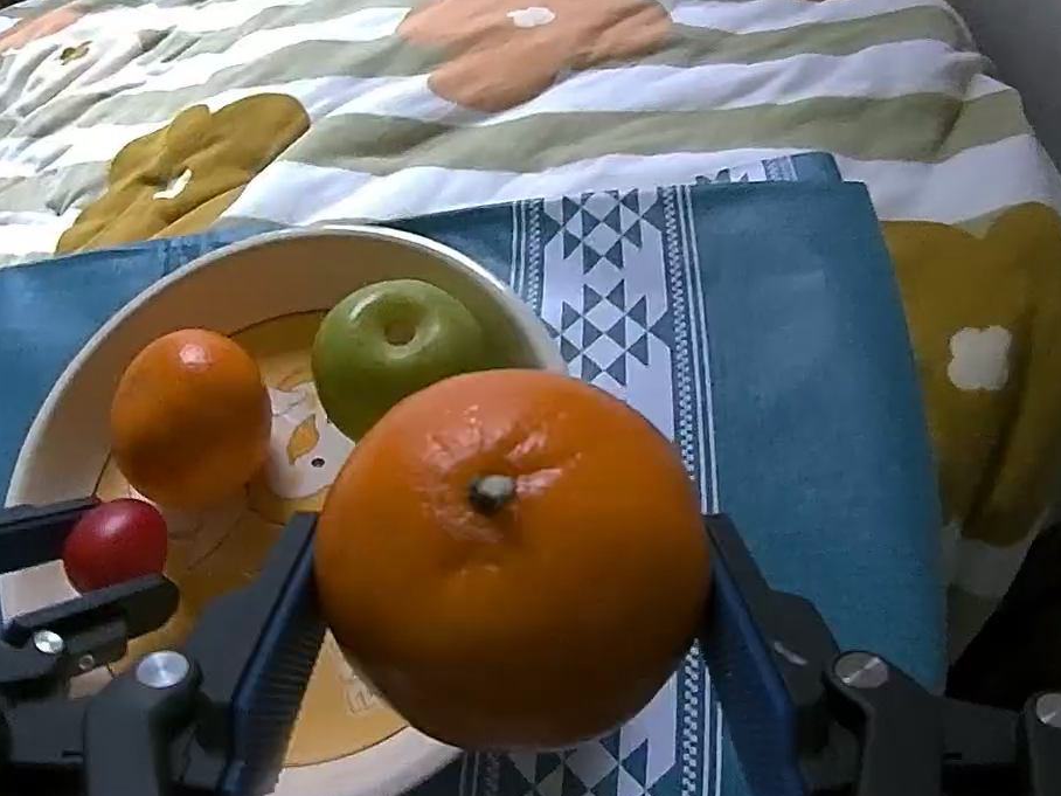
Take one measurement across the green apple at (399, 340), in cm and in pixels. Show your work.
Real span ≈ 4.9 cm
Opposite edges: (315, 387), (464, 305)
Apparent span = sqrt((464 - 315)^2 + (387 - 305)^2) = 170 px
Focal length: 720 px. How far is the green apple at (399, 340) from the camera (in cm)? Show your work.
Distance from the camera = focal length * real span / apparent span = 720 * 4.9 / 170 = 20.8 cm
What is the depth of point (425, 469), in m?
0.09
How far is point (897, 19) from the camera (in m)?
0.58
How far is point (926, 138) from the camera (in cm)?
50.5
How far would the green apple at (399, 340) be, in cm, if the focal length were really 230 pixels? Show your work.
Distance from the camera = focal length * real span / apparent span = 230 * 4.9 / 170 = 6.6 cm
